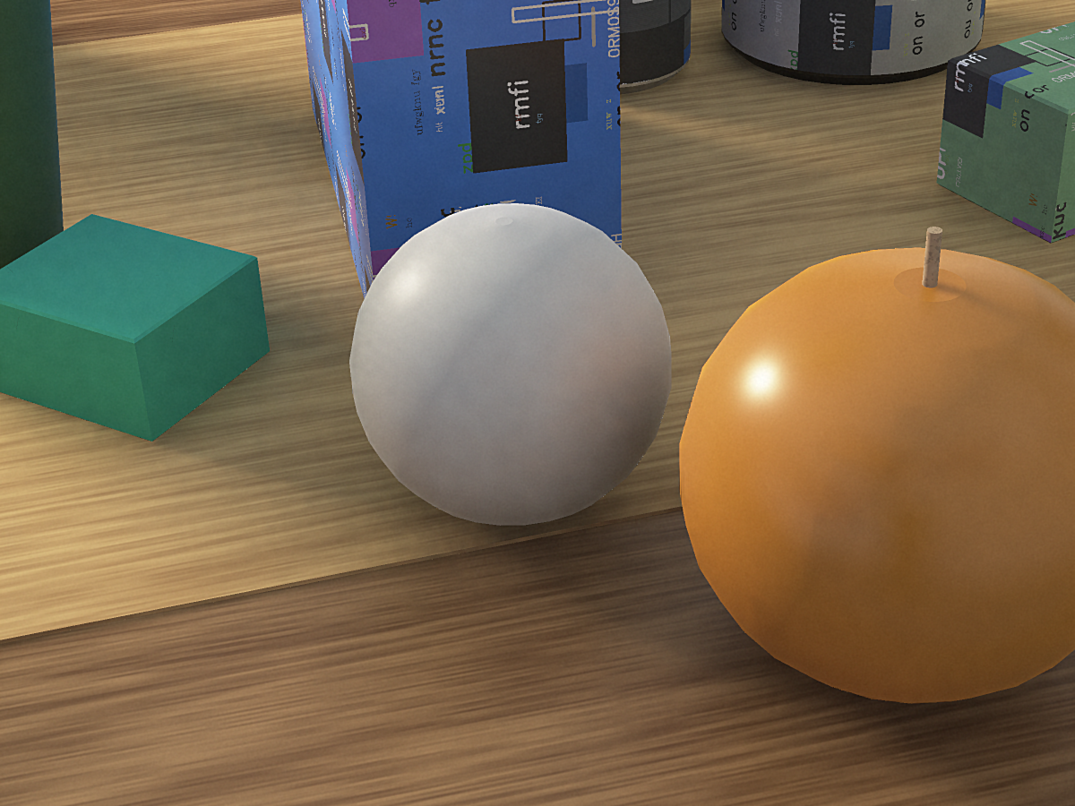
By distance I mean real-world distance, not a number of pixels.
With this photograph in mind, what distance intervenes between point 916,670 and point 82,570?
172mm

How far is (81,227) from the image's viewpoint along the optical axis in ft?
1.448

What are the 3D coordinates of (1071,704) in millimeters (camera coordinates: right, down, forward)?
(97, 55, 328)

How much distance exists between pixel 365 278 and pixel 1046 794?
214 mm

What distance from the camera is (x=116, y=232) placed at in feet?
1.438

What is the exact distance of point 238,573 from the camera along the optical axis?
367 millimetres

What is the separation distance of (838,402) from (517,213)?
0.299 feet

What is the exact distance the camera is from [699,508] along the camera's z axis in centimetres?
31.2

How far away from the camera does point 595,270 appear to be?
1.137 ft

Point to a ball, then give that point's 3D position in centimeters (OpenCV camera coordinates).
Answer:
(511, 364), at (-0.5, -0.7, 33.6)

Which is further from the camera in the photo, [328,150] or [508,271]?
[328,150]

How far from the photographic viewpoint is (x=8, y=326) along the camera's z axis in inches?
16.30

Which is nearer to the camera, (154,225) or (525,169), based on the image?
(525,169)

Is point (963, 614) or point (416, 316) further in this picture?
point (416, 316)

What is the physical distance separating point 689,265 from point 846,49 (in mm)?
125

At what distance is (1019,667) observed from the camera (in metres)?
0.301

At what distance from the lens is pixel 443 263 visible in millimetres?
345

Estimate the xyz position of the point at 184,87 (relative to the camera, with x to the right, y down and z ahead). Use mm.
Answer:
(-114, -102, 584)
